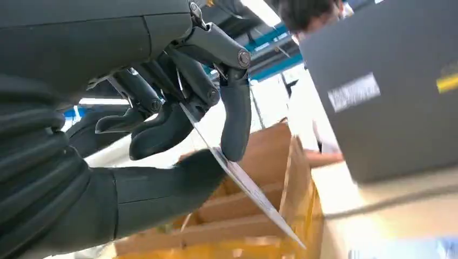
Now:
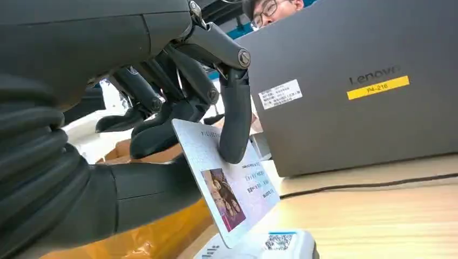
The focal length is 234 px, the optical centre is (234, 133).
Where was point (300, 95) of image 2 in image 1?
[377, 91]
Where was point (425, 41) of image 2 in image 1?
out of view
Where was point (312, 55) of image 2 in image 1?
[390, 46]
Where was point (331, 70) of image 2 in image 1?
[415, 61]
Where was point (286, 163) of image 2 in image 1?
[362, 167]
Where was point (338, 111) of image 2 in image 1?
[425, 105]
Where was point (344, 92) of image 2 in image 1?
[431, 83]
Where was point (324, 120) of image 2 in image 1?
[407, 116]
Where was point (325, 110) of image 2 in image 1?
[408, 105]
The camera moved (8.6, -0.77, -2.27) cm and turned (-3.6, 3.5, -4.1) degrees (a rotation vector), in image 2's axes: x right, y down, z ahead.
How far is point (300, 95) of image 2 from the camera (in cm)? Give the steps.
In image 1: (377, 91)
Lens distortion: small
Without the rotation = (377, 91) rotated by (3.6, -3.5, 4.1) degrees = (363, 87)
Disparity in x = 363 − 300 = 63 px
Pixels from centre = 363 − 234 = 129 px
Depth = (focal length × move right − pixels from centre × move ahead) / disparity = (234 × 8.6 − 129 × (-2.27)) / 63 = (2012.4 − (-292.83)) / 63 = 2305.23 / 63 = 36.6 cm
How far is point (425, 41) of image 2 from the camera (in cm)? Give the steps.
In image 1: out of view, so can't triangulate
Depth by eye ≈ 29.0 cm
